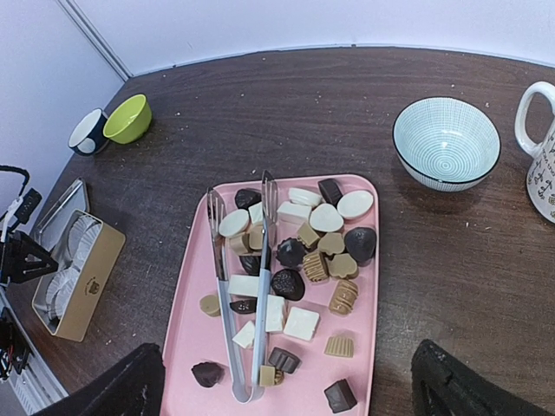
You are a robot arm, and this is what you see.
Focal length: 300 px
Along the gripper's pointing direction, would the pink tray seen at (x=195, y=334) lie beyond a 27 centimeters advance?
no
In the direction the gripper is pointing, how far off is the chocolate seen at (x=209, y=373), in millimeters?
Around 101 millimeters to go.
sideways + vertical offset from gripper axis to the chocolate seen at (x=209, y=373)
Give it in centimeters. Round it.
To line the gripper up with the chocolate seen at (x=209, y=373) in its own frame, it should move 7 centimeters left and 16 centimeters down.
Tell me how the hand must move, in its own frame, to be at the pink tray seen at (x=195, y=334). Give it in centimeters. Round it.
In the end effector's own frame, reaching the pink tray seen at (x=195, y=334) takes a move of 10 centimeters left, 16 centimeters down and 15 centimeters forward.
